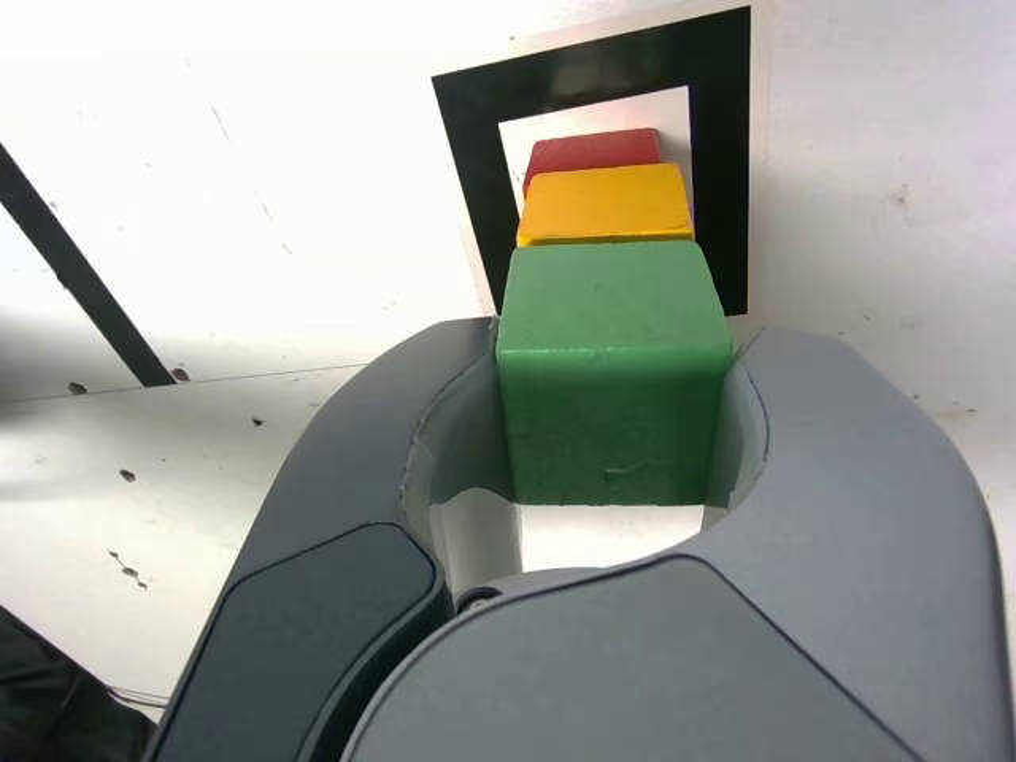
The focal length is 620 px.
Q: Please report the distance between the lens and the matte yellow cube at pixel (619, 205). A rough figure will do.
A: 6 inches
Q: Please estimate the real-world length of the green cube at pixel (615, 348), taking its longest visible dimension. A rough figure will do.
A: 2 inches
Q: Tell me if the green cube at pixel (615, 348) would slide into a 3 inches opening without touching the sides. Write 1 for yes and 0 for no.
A: 1
